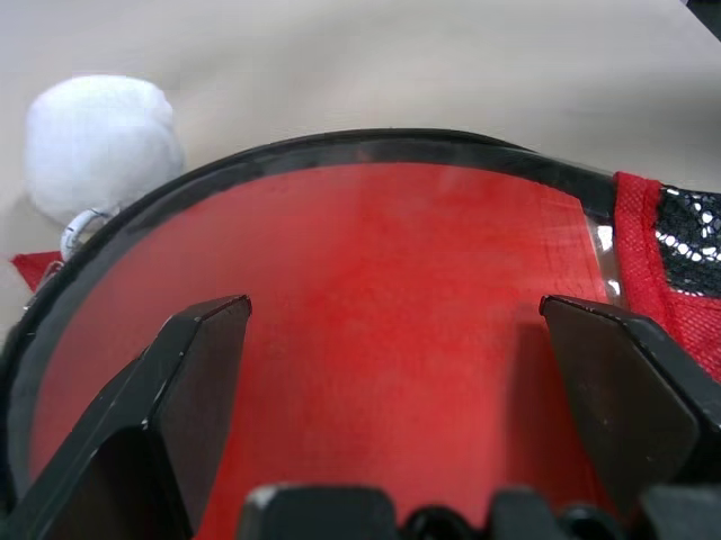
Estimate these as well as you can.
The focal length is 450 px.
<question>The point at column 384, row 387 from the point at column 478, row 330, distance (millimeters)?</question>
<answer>27 mm</answer>
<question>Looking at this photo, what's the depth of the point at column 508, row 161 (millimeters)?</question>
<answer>141 mm</answer>
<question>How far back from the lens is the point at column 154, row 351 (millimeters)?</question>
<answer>69 mm</answer>
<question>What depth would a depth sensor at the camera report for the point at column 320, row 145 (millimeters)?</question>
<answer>156 mm</answer>
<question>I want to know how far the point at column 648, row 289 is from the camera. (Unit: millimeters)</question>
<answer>110 mm</answer>
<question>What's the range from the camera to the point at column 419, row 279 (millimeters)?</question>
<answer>121 mm</answer>
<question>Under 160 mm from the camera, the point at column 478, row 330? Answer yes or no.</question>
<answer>yes</answer>
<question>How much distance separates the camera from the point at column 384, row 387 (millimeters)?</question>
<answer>102 mm</answer>
